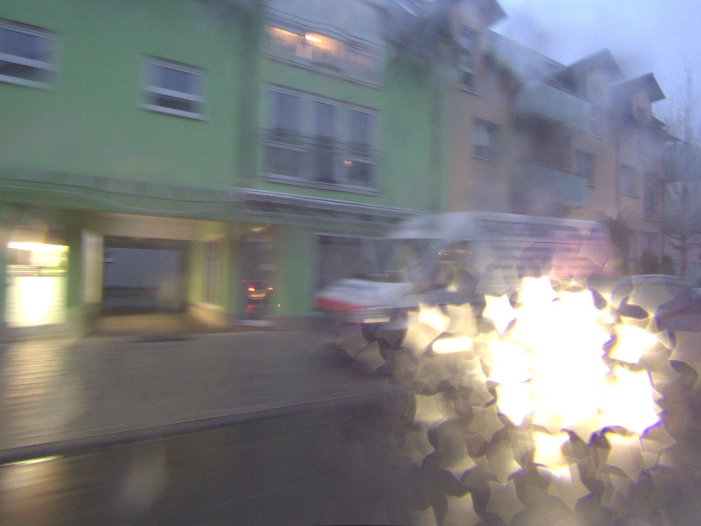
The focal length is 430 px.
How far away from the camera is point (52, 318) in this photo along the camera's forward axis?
8.96 meters

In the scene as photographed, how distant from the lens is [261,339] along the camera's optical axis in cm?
856

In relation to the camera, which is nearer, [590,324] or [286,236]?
[590,324]

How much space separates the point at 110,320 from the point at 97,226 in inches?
144

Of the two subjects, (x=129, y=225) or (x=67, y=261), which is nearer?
(x=67, y=261)

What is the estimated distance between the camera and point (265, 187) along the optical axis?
985 cm

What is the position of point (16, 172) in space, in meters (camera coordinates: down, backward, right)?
(-1.55, -7.91, -5.96)

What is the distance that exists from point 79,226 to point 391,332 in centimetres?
719

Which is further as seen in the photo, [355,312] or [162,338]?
[162,338]

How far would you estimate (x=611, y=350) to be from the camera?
4.08 meters

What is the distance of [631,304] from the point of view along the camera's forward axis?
15.7 feet

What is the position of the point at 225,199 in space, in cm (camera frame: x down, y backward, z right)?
(-135, -961, -275)

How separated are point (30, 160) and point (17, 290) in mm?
2280

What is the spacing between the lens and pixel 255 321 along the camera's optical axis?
10.6 meters

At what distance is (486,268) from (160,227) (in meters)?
11.0

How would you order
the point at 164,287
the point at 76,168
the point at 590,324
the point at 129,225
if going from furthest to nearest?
1. the point at 164,287
2. the point at 129,225
3. the point at 76,168
4. the point at 590,324

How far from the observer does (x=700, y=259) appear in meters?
25.8

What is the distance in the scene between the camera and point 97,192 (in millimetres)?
8429

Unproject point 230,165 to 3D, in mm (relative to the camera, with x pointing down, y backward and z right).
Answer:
(-2066, -9632, -2657)

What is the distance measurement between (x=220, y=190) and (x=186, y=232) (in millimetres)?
5685

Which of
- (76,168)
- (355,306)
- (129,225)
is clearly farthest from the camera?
(129,225)

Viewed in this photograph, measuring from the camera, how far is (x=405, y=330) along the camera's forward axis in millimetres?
6324

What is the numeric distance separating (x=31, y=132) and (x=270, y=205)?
4.53 meters
